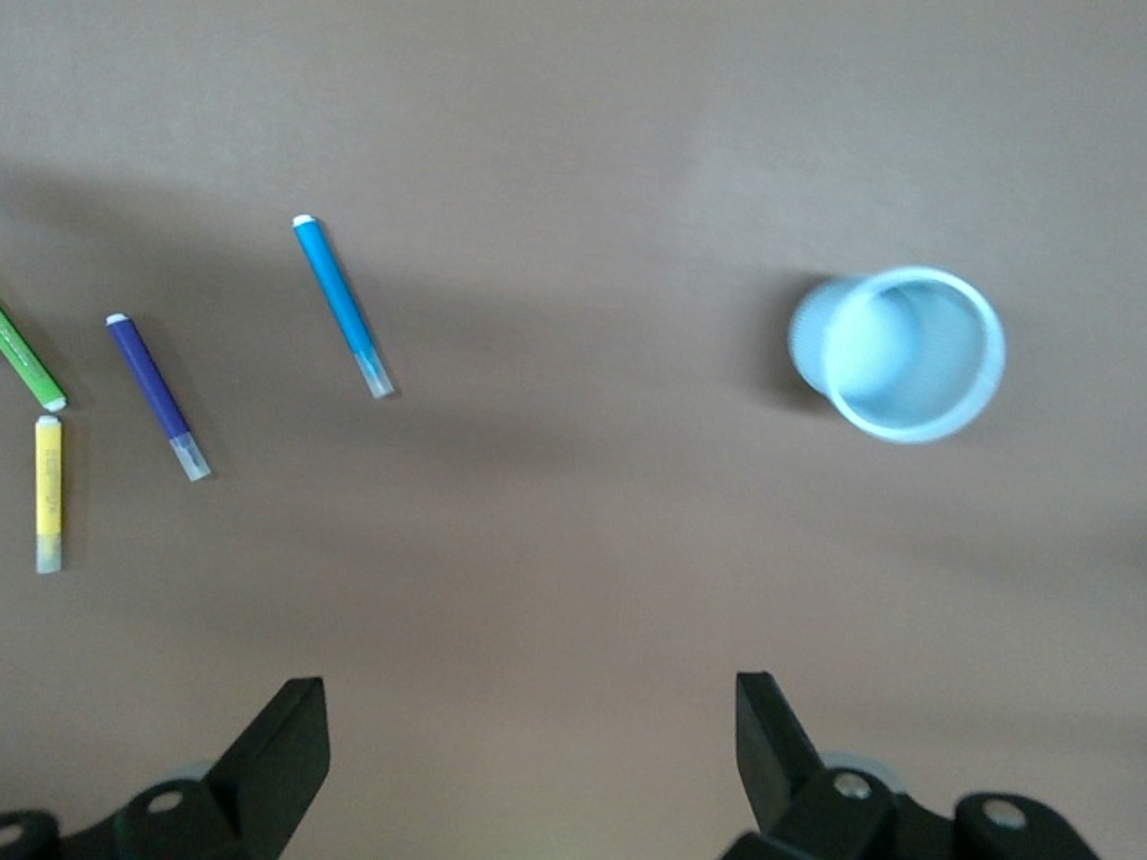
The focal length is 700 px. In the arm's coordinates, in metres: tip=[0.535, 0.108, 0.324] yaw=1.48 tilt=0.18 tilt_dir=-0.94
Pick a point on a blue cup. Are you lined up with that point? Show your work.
Blue cup: at (902, 344)
Where the gripper would land: (620, 410)
Offset right in the picture ≈ 0.177 m
Offset up in the picture ≈ 0.047 m
Picture right, in the arm's axes = (cos(yaw), sin(yaw)) = (cos(1.48), sin(1.48)) = (0.091, 0.996)
Picture up, in the arm's axes = (-sin(yaw), cos(yaw)) = (-0.996, 0.091)
Move = offset right × picture right + offset up × picture up = 0.177 × (0.091, 0.996) + 0.047 × (-0.996, 0.091) = (-0.031, 0.181) m
New position = tip + move = (0.535, 0.108) + (-0.031, 0.181) = (0.504, 0.289) m
Length of the move = √((-0.031)² + 0.181²) = 0.184 m
Lined up (within 0.02 m)? 0.184 ≥ 0.02, so no
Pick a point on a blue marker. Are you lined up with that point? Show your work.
Blue marker: at (309, 232)
Where the gripper would land: (620, 410)
Offset right in the picture ≈ -0.203 m
Offset up in the picture ≈ 0.122 m
Picture right, in the arm's axes = (cos(yaw), sin(yaw)) = (cos(1.48), sin(1.48)) = (0.091, 0.996)
Picture up, in the arm's axes = (-sin(yaw), cos(yaw)) = (-0.996, 0.091)
Move = offset right × picture right + offset up × picture up = -0.203 × (0.091, 0.996) + 0.122 × (-0.996, 0.091) = (-0.140, -0.191) m
New position = tip + move = (0.535, 0.108) + (-0.140, -0.191) = (0.395, -0.083) m
Length of the move = √((-0.140)² + (-0.191)²) = 0.237 m
Lined up (within 0.02 m)? 0.237 ≥ 0.02, so no
